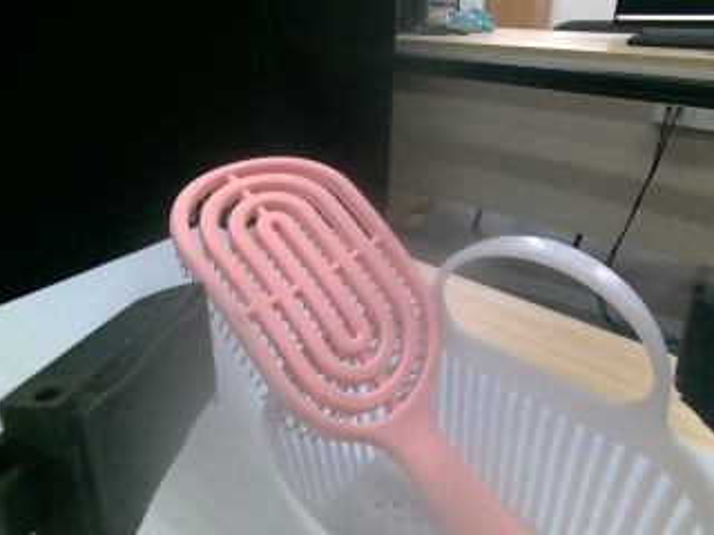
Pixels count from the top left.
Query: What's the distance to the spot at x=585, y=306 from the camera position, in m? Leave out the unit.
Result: 1.446
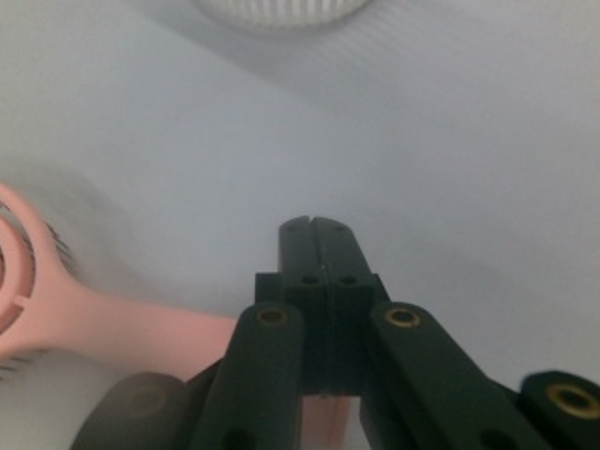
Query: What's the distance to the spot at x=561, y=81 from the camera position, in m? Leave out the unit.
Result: 0.188
